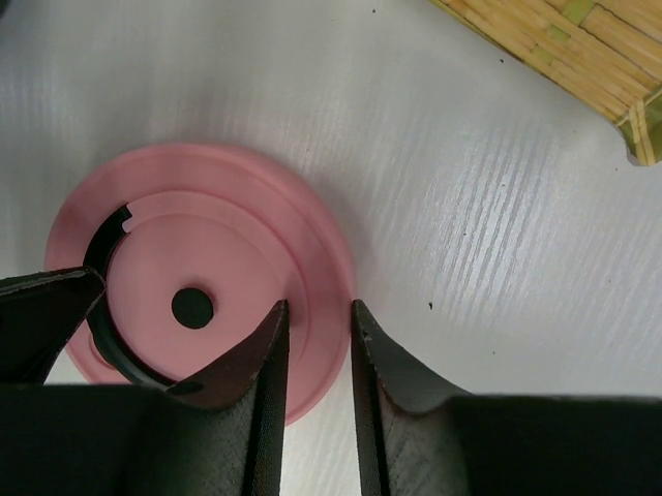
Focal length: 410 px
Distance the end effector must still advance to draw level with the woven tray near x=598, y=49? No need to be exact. Roughly 3 cm.
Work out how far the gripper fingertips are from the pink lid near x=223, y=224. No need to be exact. 5 cm in a straight line.
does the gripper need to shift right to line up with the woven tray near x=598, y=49 Yep.
